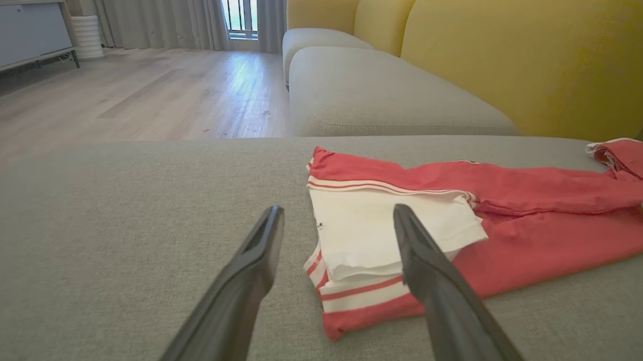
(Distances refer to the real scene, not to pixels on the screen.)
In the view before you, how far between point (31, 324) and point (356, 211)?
0.778 feet

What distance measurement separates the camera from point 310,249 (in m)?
0.225

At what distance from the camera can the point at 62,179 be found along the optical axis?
31.5 cm

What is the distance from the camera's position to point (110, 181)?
0.308 meters

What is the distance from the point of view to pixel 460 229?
0.672ft

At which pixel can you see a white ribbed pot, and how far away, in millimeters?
(86, 36), 2476 millimeters

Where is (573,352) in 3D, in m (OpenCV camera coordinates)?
(0.167, 0.114, 0.163)

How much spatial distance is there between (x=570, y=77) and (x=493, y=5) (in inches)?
15.83

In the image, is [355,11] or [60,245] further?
[355,11]

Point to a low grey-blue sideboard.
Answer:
[13,31]

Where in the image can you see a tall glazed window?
[238, 2]

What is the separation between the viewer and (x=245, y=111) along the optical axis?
5.325 feet

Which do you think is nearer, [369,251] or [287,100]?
[369,251]

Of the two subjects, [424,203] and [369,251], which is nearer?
[369,251]

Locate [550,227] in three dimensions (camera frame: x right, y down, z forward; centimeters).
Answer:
(21.4, 4.4, 24.2)

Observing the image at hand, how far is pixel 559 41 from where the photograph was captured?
616 millimetres

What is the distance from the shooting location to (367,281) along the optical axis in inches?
7.12

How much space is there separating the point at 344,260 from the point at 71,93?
2300mm

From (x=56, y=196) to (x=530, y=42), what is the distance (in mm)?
991

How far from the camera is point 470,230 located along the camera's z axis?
20.3 centimetres
